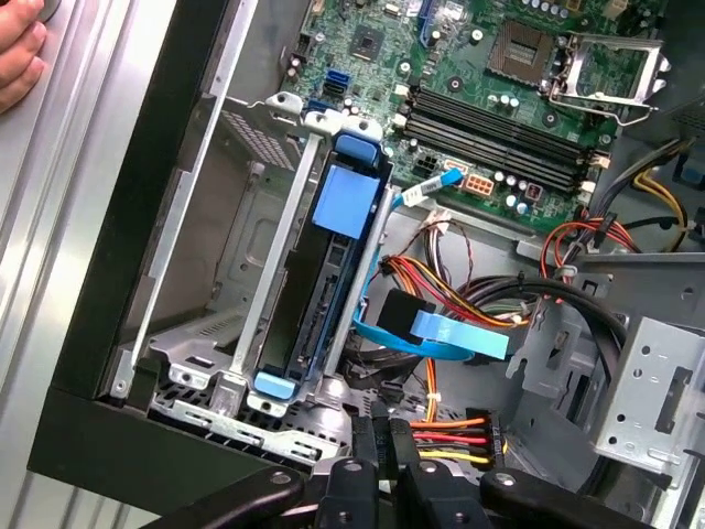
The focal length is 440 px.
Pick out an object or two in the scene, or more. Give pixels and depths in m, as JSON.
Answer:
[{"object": "disk", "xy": [332, 282], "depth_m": 0.190}]

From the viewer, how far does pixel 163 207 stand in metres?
0.170

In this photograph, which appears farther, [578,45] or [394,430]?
[578,45]

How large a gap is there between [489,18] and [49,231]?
14.90 inches

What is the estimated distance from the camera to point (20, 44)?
0.316 metres

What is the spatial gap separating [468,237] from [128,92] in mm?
290

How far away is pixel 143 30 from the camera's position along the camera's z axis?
0.339 metres

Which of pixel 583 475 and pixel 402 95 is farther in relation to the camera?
pixel 402 95

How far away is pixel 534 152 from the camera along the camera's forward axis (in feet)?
1.052

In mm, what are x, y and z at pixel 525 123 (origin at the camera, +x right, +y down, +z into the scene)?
(129, -109, 323)

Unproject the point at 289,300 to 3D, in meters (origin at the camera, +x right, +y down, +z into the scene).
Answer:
(-0.028, 0.013, 0.189)

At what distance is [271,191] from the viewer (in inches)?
13.32

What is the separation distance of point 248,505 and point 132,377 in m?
0.105

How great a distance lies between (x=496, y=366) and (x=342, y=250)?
0.684 ft

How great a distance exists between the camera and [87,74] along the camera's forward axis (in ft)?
1.114

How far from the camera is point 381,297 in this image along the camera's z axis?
33.7cm

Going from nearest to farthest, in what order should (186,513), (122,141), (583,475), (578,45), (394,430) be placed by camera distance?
(186,513)
(394,430)
(583,475)
(578,45)
(122,141)

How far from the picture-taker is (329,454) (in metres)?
0.174
